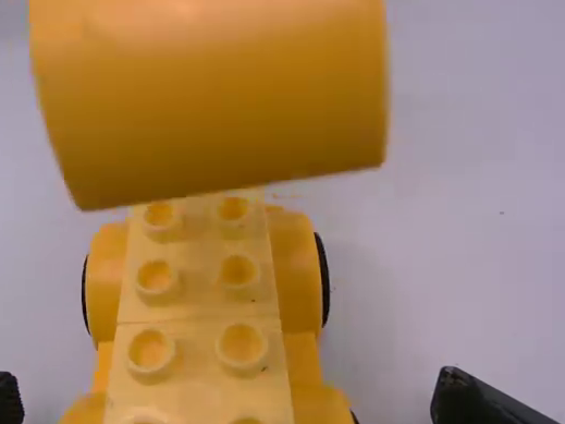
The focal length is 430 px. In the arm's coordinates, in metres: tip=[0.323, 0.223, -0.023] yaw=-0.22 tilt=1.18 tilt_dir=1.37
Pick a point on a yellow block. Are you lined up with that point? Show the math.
Yellow block: pixel (185, 82)
Where the gripper would land if lowered straight down: (225, 393)
Error right in the image ≈ 0.000 m
Error up in the image ≈ 0.001 m
Image right, in the arm's axes = (cos(yaw), sin(yaw)) = (cos(-0.22), sin(-0.22)) = (0.976, -0.218)
Image up, in the arm's axes = (-sin(yaw), cos(yaw)) = (0.218, 0.976)
Move = error right · image right + error up · image up = 0.000 · (0.976, -0.218) + 0.001 · (0.218, 0.976) = (0.000, 0.001) m
Target = tip + move = (0.323, 0.223) + (0.000, 0.001) = (0.323, 0.224) m
Length of the move = √(0.000² + 0.001²) = 0.001 m
Lined up (within 0.02 m)? 0.001 < 0.02, so yes
